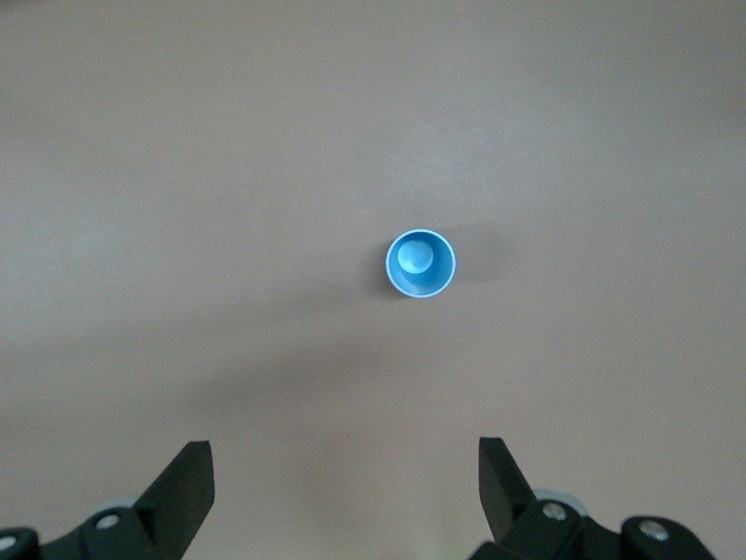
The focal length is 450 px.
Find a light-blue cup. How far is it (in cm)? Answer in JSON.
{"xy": [421, 259], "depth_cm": 61.4}
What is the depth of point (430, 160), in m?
0.605
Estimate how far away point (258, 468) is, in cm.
67.3
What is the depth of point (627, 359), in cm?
63.2
